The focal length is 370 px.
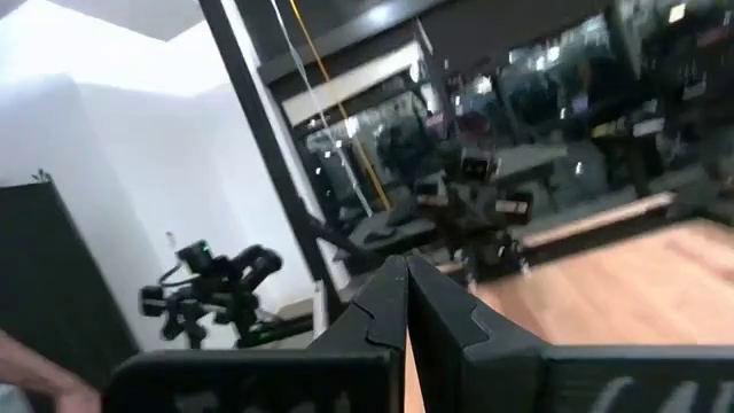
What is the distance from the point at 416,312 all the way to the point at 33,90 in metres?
3.215

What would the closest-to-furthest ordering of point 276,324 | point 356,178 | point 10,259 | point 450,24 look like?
point 276,324
point 10,259
point 450,24
point 356,178

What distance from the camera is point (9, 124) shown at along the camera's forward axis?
7.225ft

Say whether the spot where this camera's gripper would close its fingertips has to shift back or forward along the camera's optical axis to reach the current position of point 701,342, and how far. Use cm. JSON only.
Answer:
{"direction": "forward", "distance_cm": 28.7}

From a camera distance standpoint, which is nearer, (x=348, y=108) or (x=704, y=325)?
(x=704, y=325)

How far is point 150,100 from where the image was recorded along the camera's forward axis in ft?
9.481

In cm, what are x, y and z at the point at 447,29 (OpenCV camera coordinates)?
(67.8, -163.6, 340.3)

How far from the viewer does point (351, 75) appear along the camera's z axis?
11.982ft

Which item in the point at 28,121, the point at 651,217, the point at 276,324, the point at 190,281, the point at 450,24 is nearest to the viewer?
the point at 651,217

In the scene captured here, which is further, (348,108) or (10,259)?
(348,108)

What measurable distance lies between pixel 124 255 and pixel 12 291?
0.725 metres

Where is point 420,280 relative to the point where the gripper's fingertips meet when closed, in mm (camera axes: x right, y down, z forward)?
(0, -1, -22)

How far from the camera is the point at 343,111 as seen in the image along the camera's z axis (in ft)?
12.281

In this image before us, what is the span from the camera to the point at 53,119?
7.790ft

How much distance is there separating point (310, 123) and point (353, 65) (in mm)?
724

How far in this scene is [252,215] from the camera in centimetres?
336.2

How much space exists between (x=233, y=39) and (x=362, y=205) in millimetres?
3141

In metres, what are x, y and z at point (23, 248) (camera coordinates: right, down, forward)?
(-1.853, 0.220, 1.936)

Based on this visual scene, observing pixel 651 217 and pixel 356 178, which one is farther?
pixel 356 178

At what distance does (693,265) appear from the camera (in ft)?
1.739

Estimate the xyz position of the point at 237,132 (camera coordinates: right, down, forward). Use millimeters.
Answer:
(-1249, -681, 3391)

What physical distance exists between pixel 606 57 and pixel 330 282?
11.568 ft

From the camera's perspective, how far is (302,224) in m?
0.806

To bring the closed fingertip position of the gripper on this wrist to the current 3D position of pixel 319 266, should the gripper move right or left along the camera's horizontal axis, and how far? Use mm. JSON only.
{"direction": "left", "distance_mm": 131}

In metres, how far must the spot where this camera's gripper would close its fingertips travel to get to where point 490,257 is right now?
0.688

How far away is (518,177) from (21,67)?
3.005 m

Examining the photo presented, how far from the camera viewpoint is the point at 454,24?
3381mm
